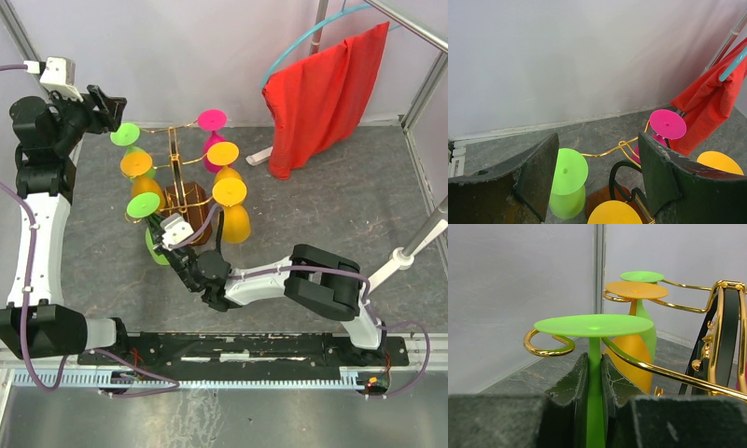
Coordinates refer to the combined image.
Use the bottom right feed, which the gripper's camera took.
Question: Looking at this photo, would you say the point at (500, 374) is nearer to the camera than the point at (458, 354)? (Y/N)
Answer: N

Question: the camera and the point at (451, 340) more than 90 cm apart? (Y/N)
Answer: N

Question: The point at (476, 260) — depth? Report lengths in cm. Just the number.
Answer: 42.5

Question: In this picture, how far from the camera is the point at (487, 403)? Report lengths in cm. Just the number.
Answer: 3.3

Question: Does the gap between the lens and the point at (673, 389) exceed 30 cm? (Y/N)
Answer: Y

